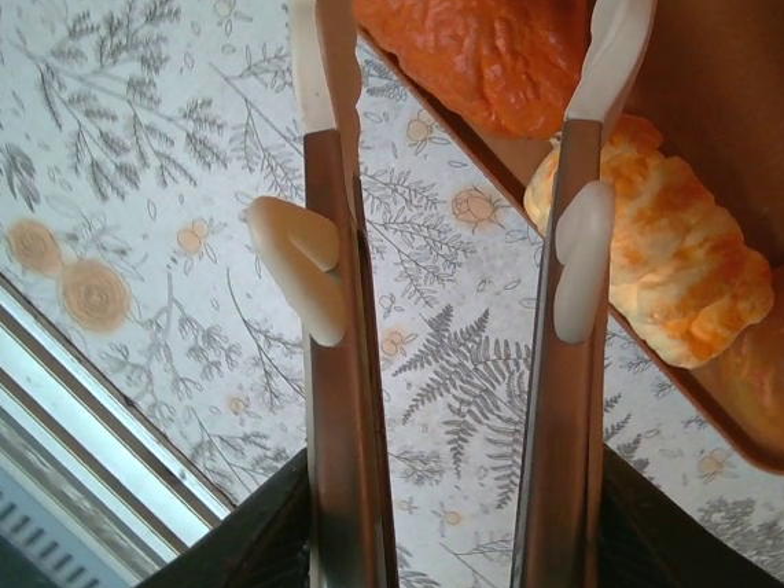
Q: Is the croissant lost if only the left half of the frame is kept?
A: yes
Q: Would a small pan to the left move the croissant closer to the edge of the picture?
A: yes
